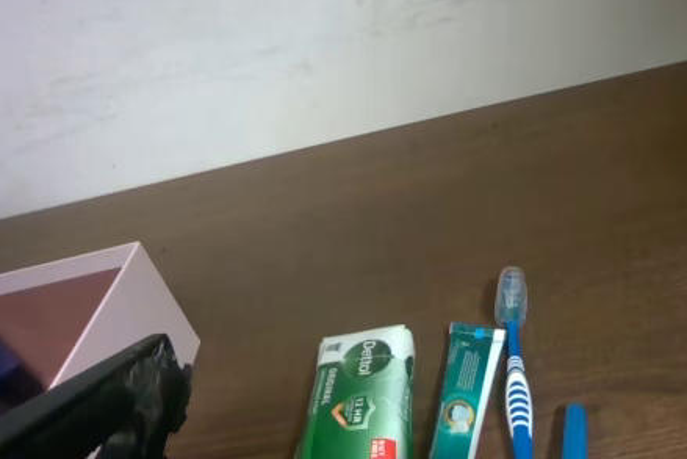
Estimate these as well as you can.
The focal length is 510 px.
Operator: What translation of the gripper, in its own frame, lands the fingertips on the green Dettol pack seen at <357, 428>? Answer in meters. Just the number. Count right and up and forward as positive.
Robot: -0.03, -0.14, 0.10
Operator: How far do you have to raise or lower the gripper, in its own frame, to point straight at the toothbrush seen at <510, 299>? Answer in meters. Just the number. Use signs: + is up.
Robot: -0.13
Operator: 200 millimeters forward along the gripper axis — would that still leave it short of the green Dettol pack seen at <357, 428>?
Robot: Nope.
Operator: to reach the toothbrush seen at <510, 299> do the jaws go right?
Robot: Yep.
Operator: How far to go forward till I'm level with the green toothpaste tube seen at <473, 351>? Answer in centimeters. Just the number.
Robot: 15
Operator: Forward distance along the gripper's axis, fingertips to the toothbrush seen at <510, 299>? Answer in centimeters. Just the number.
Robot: 18
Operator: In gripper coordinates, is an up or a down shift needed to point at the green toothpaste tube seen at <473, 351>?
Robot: down
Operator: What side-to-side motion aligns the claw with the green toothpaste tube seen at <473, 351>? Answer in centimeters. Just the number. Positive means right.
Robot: 3
